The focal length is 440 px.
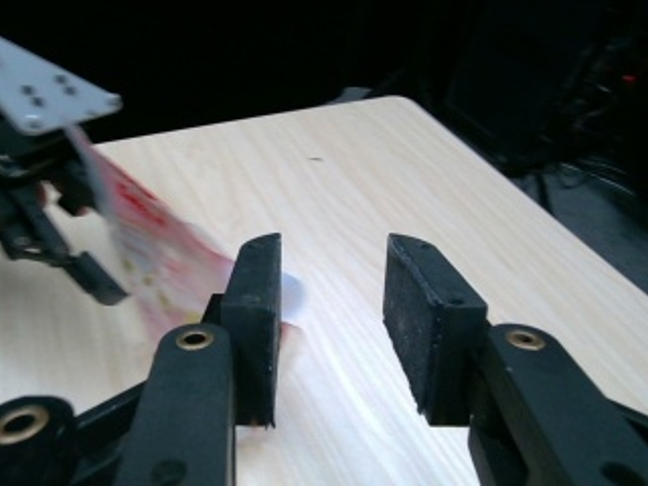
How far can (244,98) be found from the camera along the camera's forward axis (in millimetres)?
1287

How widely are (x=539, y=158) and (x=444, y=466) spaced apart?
153.8cm

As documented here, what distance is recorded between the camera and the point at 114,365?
1.059 feet

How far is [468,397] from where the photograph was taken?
0.257 ft

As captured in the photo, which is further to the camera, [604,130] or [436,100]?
[604,130]

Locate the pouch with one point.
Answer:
[163,252]

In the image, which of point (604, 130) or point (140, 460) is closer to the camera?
point (140, 460)

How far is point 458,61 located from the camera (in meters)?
1.496

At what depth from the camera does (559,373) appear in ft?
0.209

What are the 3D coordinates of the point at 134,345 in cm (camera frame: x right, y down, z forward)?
(-14.9, 8.0, 33.6)

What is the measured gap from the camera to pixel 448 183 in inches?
21.59

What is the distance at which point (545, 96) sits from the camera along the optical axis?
4.739 feet

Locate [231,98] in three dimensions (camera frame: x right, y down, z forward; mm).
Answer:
(-268, -419, 1257)

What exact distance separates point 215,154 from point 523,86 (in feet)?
4.192

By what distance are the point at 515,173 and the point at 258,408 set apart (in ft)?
5.657

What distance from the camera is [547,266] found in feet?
1.557

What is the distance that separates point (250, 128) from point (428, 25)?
107.1 cm

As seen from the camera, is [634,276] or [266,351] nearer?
[266,351]
